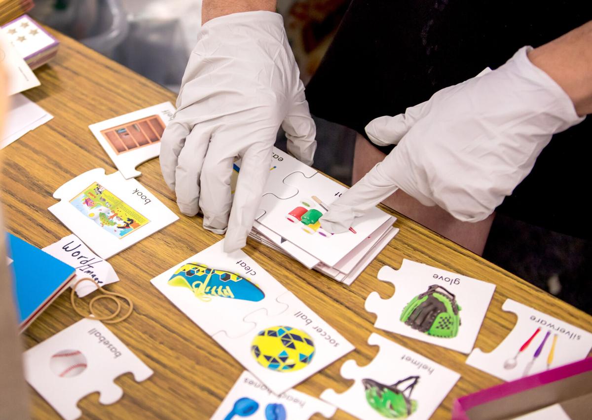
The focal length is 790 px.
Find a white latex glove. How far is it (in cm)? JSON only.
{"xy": [462, 144], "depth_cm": 57.7}
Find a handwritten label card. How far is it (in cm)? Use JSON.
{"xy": [83, 263], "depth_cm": 56.7}
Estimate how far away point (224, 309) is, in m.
0.550
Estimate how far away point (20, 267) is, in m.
0.539
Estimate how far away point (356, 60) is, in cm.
74.7
